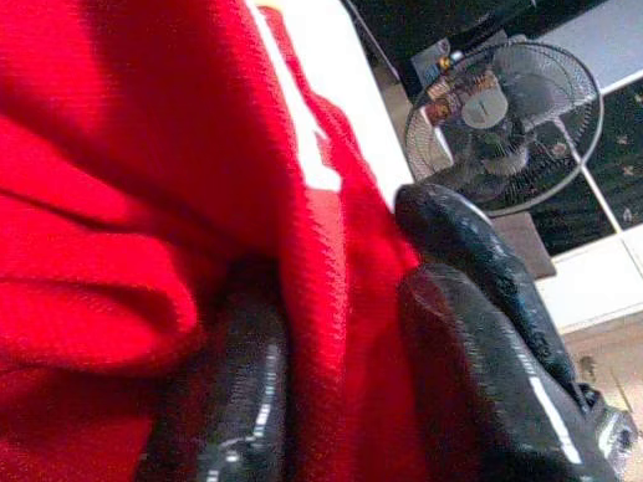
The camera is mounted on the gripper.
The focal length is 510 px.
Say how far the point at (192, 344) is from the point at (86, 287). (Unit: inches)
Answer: 0.7 inches
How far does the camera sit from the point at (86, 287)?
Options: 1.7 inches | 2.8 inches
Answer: 2.8 inches
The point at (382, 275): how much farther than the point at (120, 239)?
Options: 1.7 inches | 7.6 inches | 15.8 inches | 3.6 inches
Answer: 1.7 inches
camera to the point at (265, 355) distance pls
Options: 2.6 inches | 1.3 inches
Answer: 2.6 inches
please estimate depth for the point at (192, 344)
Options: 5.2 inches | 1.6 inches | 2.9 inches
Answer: 2.9 inches
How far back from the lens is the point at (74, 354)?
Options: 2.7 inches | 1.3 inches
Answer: 2.7 inches
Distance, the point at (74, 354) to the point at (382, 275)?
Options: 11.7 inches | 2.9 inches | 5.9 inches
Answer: 2.9 inches
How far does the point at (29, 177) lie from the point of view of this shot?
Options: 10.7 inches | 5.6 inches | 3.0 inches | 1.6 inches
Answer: 3.0 inches
